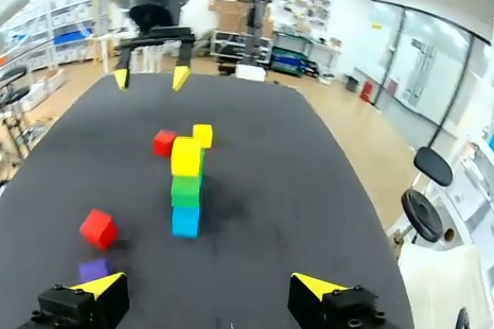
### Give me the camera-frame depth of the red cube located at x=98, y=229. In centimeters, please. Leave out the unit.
22.2

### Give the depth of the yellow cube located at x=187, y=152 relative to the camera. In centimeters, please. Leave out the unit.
23.2

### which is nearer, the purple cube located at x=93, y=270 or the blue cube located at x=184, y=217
purple cube

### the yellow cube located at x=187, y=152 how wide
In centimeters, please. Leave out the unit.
3.1

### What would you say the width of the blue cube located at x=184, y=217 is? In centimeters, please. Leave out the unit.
3.1

